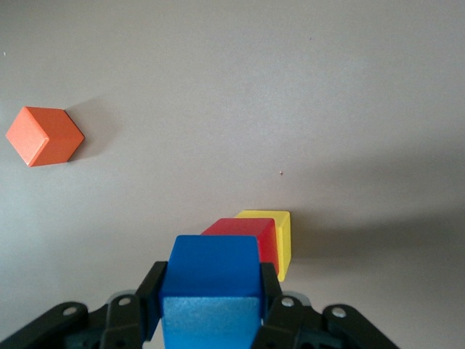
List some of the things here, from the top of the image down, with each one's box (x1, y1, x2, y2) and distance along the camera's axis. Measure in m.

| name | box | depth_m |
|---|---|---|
| orange block | [6, 106, 84, 167] | 0.307 |
| yellow block | [235, 210, 291, 281] | 0.255 |
| red block | [201, 218, 279, 274] | 0.198 |

